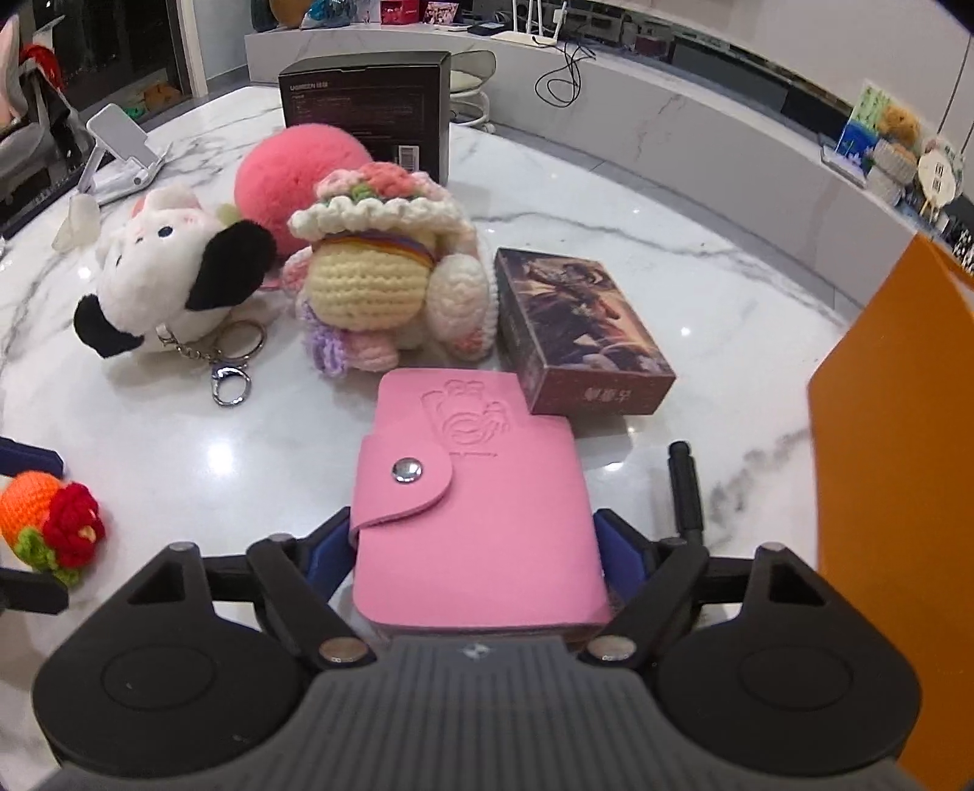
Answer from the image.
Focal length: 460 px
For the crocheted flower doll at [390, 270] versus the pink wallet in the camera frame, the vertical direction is up.
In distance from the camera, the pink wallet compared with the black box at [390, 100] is closer.
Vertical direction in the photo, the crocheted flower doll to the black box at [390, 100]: up.
